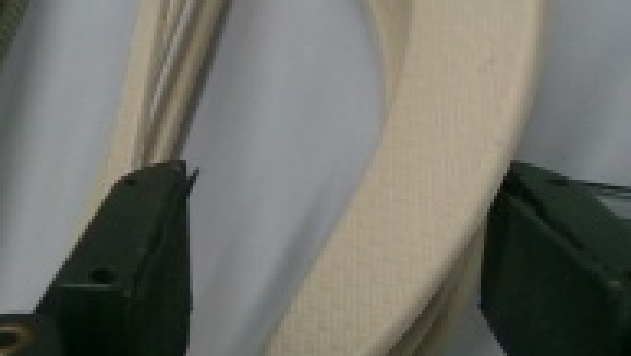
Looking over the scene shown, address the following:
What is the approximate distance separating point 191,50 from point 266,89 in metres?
0.020

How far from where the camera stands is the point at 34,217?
5.79 inches

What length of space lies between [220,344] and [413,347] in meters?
0.035

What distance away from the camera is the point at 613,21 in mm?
142

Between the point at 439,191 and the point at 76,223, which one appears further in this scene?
the point at 76,223

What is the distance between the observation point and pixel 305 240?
5.31 inches

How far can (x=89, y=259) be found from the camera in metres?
0.074

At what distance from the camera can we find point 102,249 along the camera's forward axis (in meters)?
0.077

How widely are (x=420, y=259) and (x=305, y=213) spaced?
0.051 meters

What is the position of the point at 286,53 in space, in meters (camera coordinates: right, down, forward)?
(-0.007, -0.027, 0.152)

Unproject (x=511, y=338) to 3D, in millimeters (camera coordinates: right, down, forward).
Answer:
(25, 20, 92)

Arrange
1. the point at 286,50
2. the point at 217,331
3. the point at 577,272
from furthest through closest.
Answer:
the point at 286,50
the point at 217,331
the point at 577,272

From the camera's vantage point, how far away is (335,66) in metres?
0.149

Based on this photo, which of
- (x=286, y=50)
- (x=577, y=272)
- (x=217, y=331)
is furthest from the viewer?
(x=286, y=50)

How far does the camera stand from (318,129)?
144 mm

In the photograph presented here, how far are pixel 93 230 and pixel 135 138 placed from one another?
68 millimetres

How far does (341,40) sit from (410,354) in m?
0.067

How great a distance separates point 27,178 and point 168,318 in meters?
0.083

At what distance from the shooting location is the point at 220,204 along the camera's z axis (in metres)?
0.141

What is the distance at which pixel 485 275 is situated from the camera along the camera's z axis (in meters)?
0.100

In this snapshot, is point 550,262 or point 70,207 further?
point 70,207

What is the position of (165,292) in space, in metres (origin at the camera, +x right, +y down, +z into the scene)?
(-0.018, 0.013, 0.082)
